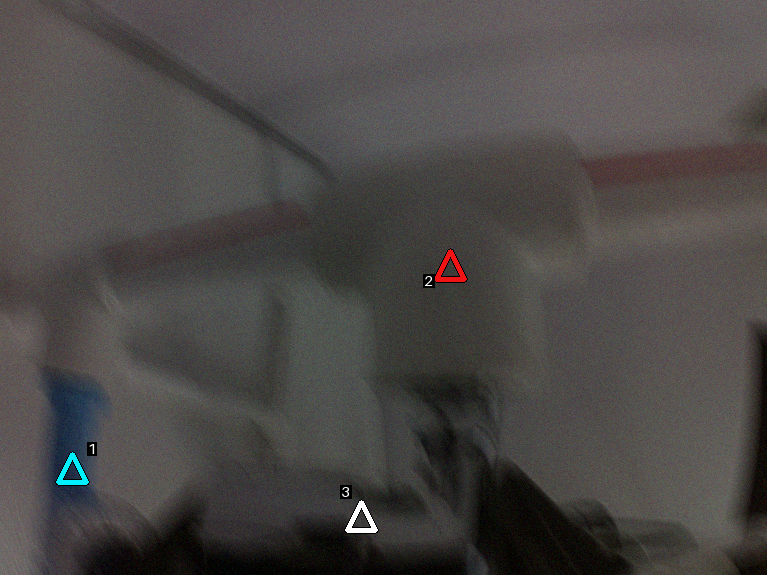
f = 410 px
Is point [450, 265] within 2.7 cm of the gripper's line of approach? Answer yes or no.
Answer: no
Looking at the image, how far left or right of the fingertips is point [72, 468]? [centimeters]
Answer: About 11.2 cm to the left, I think.
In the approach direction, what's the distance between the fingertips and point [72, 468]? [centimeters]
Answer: 0.8 cm forward.
